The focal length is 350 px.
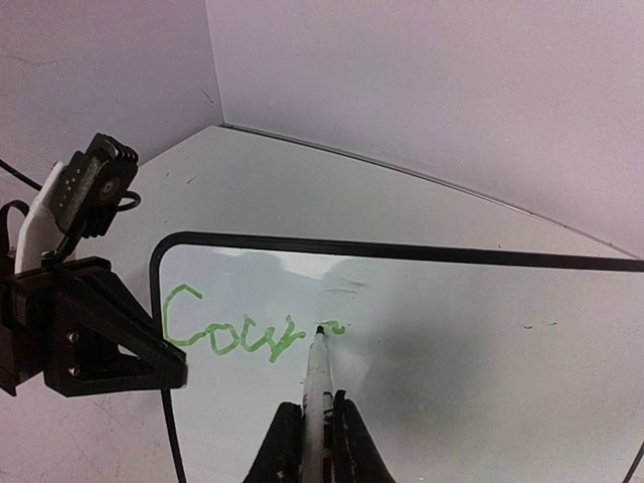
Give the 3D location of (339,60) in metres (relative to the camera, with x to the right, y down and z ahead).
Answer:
(0.043, -0.310, 0.536)

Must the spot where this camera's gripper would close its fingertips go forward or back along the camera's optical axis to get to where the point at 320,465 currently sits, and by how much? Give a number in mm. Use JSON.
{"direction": "back", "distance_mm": 25}

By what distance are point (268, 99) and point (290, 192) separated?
0.931 feet

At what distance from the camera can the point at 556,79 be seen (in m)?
0.35

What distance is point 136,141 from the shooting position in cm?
61.0

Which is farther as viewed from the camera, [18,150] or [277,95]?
[277,95]

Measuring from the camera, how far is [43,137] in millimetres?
440

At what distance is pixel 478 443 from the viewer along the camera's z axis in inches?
5.37

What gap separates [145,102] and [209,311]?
24.03 inches

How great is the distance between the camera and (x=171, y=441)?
166 mm

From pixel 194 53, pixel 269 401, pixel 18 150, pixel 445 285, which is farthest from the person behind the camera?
pixel 194 53

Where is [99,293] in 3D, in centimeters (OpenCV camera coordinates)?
(-12.0, 2.8, 16.7)

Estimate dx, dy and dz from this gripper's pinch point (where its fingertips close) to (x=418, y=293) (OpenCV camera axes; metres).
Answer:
(0.039, -0.031, 0.038)

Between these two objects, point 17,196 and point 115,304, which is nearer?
point 115,304

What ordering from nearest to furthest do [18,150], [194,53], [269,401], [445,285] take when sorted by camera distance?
[445,285] < [269,401] < [18,150] < [194,53]

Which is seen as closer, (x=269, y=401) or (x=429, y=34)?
(x=269, y=401)

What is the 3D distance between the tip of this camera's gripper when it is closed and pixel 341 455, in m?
0.03

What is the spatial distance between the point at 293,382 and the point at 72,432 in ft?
0.89

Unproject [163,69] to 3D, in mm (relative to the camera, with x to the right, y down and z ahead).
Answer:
(-305, -349, 598)

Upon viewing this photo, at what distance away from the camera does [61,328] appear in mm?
140

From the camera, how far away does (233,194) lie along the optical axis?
52.2 centimetres

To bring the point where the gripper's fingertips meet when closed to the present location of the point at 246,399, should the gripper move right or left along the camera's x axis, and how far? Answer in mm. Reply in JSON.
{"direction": "left", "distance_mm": 35}

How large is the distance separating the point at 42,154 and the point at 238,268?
0.55m

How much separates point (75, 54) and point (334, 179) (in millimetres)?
499

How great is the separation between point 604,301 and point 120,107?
0.72 meters

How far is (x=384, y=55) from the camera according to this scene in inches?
19.17

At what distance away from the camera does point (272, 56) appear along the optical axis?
1.988 ft
